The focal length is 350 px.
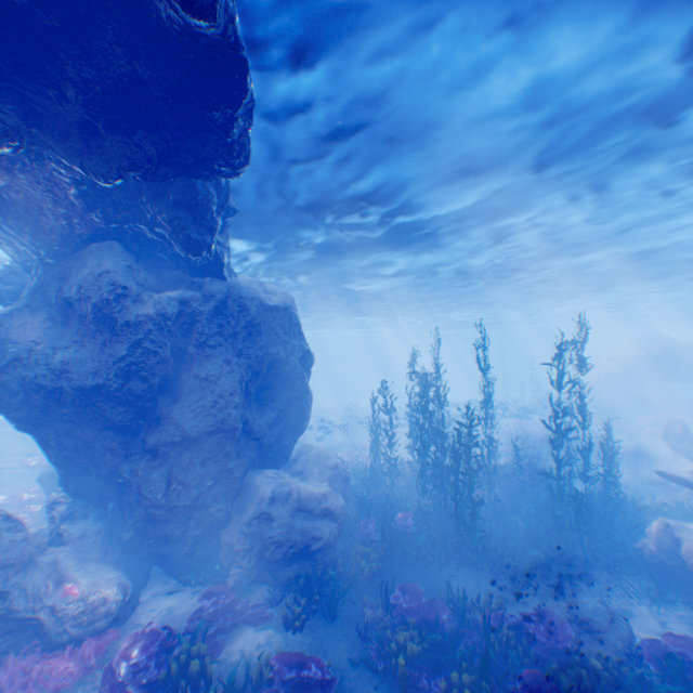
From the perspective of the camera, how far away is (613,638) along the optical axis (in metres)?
8.56

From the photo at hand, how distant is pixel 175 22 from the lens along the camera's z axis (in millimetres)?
4723

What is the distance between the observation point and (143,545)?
35.9 ft

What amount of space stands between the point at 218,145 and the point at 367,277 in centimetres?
1616

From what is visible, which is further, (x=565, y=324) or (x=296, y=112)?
(x=565, y=324)

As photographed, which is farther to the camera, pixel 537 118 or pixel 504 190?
pixel 504 190

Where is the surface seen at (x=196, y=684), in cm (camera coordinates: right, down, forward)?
(-317, 715, 732)

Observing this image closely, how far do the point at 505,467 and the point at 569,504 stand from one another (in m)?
7.50

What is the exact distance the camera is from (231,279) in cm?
1216

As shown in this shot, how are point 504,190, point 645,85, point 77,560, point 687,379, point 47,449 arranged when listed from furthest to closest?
point 687,379
point 504,190
point 47,449
point 77,560
point 645,85

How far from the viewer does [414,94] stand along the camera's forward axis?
770 cm

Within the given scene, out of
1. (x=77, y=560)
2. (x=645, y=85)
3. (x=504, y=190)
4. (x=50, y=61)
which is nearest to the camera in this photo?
(x=50, y=61)

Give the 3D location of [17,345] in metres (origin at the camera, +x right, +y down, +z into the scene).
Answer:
(-8.95, -0.01, 9.44)

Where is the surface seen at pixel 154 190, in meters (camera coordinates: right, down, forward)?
(-4.54, -3.69, 8.18)

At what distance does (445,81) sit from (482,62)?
76cm

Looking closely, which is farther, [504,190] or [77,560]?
[504,190]

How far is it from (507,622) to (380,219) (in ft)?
44.1

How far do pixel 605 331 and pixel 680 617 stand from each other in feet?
211

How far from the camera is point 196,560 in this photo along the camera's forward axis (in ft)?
36.8

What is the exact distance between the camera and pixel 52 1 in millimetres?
4898

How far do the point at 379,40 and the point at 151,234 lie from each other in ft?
24.0

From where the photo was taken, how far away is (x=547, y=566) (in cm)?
1141

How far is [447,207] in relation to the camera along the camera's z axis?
13.1 metres
